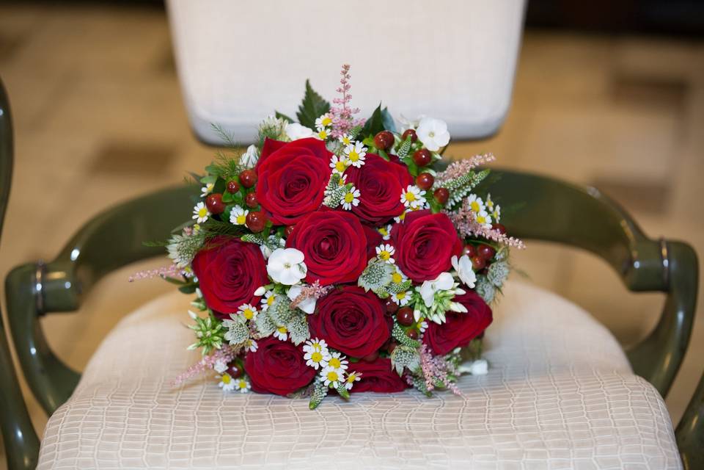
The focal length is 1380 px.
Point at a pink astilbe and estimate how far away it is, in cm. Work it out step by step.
Pixel: (479, 229)
Endpoints: (446, 211), (523, 248)
Apparent size = √((523 − 446)² + (248 − 211)²) = 85 px
Actual size ≈ 6.9 cm
Distance from the camera = focal length × actual size ÷ apparent size = 1380 × 6.9 ÷ 85 = 112.0 cm
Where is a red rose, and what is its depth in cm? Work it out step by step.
Pixel: (292, 178)
Endpoints: (274, 223), (309, 138)
Apparent size = √((309 − 274)² + (223 − 138)²) = 92 px
Actual size ≈ 7.1 cm
Distance from the camera = focal length × actual size ÷ apparent size = 1380 × 7.1 ÷ 92 = 106.5 cm
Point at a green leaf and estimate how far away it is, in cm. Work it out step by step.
Pixel: (312, 107)
Endpoints: (308, 126), (309, 80)
Apparent size = √((309 − 308)² + (126 − 80)²) = 46 px
Actual size ≈ 3.9 cm
Distance from the camera = focal length × actual size ÷ apparent size = 1380 × 3.9 ÷ 46 = 117.0 cm
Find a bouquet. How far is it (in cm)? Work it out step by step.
Pixel: (341, 256)
Endpoints: (165, 277), (520, 241)
Apparent size = √((520 − 165)² + (277 − 241)²) = 357 px
Actual size ≈ 28.0 cm
Distance from the camera = focal length × actual size ÷ apparent size = 1380 × 28.0 ÷ 357 = 108.2 cm
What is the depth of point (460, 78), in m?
1.264
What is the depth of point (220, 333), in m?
1.109
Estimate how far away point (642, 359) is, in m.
1.284
